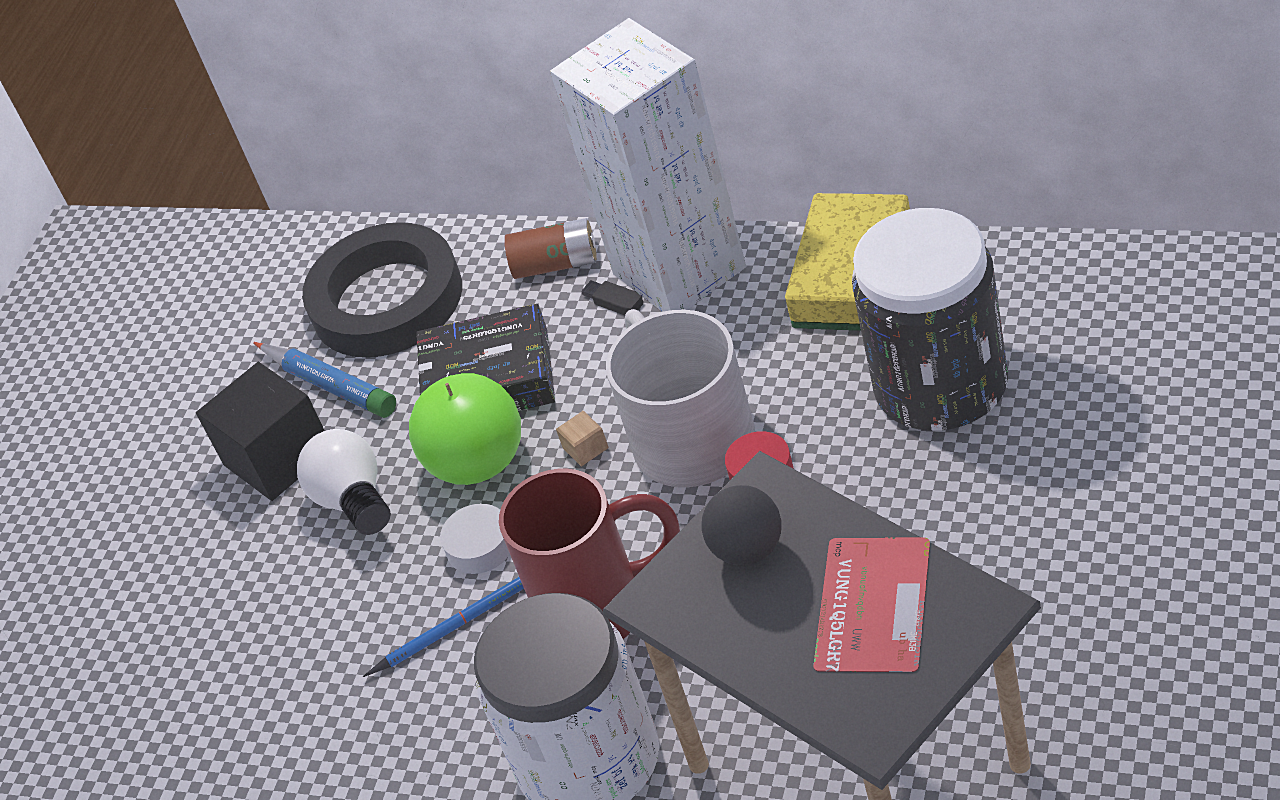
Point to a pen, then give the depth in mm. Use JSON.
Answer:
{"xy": [448, 626], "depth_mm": 1404}

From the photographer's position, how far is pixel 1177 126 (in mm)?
1810

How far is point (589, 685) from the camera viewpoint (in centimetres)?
121.8

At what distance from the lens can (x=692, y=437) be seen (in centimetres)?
141.4

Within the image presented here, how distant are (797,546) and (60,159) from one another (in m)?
1.914

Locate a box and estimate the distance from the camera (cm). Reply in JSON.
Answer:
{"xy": [650, 165], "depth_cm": 146.1}

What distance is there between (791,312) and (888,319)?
15.5 cm

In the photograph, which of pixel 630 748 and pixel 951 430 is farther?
pixel 951 430

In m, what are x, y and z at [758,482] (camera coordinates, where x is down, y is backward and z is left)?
(0.046, -1.234, -0.066)

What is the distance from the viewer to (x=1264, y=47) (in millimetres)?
1728

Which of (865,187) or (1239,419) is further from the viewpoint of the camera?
(865,187)

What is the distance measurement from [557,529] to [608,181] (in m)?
0.256

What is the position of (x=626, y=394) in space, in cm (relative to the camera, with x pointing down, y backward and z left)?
(-0.3, -140.3, 0.9)

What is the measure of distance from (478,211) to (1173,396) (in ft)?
2.826

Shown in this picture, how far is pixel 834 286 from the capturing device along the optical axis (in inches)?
59.01

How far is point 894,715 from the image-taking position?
43.80 inches

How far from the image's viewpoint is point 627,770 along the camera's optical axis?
4.178 ft

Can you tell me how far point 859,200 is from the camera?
1550 millimetres

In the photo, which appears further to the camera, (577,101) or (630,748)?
(577,101)
